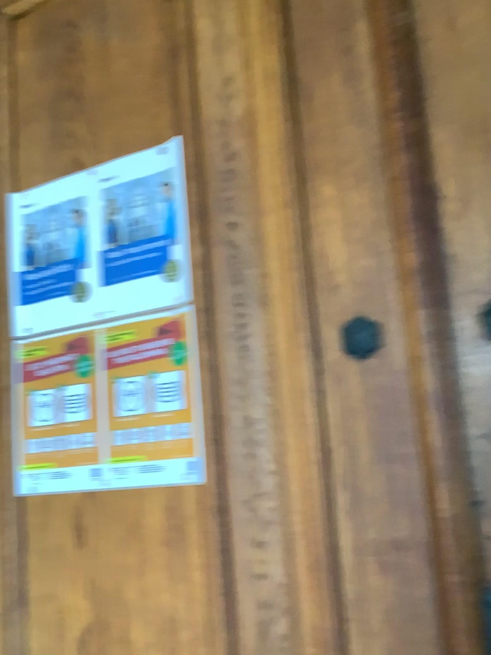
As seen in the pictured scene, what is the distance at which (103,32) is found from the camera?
1.32m

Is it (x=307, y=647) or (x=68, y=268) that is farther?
(x=68, y=268)

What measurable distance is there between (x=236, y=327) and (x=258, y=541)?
34 cm

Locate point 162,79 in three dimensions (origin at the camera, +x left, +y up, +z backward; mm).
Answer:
(154, 458, -1230)

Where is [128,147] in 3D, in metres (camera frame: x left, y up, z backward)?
(0.22, 0.34, -1.25)

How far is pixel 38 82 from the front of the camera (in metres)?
1.39

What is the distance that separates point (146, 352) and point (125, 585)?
402 millimetres

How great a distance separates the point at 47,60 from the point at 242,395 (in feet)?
2.77

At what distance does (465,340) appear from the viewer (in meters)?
0.91

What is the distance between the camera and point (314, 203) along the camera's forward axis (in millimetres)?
1050

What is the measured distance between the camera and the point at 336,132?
3.45ft

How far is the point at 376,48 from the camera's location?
1.02 m

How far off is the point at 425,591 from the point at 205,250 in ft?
2.05

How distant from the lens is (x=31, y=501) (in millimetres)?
1252

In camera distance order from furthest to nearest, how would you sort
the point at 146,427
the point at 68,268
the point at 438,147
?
the point at 68,268 → the point at 146,427 → the point at 438,147

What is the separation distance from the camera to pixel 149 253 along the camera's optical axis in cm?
119

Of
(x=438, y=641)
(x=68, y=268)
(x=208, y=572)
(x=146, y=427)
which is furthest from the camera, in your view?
(x=68, y=268)

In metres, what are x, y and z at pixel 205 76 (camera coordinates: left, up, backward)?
(0.07, 0.44, -1.17)

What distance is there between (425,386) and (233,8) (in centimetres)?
75

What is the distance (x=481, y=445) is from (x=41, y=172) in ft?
3.26

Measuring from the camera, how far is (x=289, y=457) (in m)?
1.00

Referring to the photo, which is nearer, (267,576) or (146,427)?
(267,576)

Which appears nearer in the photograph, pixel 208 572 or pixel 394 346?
pixel 394 346
